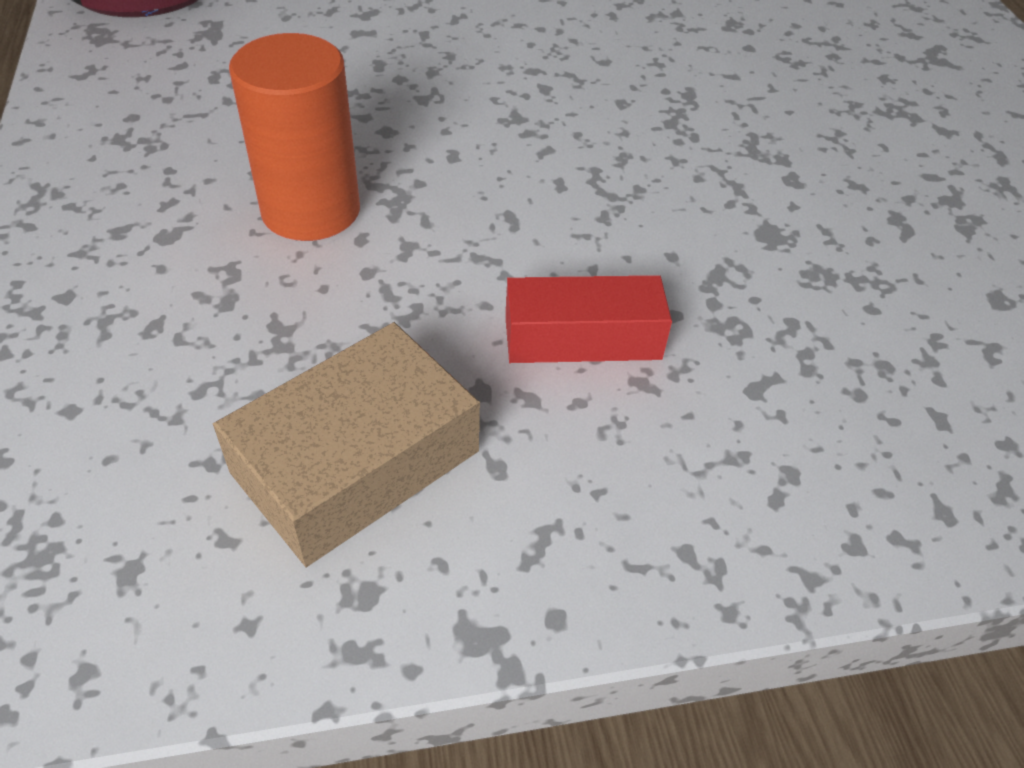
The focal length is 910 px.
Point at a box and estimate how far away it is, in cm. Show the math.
Position in the image: (349, 440)
Edges: (252, 500), (445, 370)
Size in pixels = √((445 − 252)² + (500 − 370)²) = 233 px
Physical size ≈ 6.7 cm
Depth = focal length × physical size / size in pixels = 910 × 6.7 / 233 = 26.2 cm
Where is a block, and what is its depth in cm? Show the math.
Position in the image: (586, 318)
Edges: (506, 320), (670, 317)
Size in pixels = √((670 − 506)² + (320 − 317)²) = 164 px
Physical size ≈ 5.4 cm
Depth = focal length × physical size / size in pixels = 910 × 5.4 / 164 = 30.0 cm
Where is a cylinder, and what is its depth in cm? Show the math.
Position in the image: (297, 134)
Edges: (281, 33), (311, 240)
Size in pixels = √((311 − 281)² + (240 − 33)²) = 209 px
Physical size ≈ 7.3 cm
Depth = focal length × physical size / size in pixels = 910 × 7.3 / 209 = 31.8 cm
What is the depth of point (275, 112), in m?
0.30
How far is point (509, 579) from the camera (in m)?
0.26
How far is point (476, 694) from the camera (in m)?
0.24
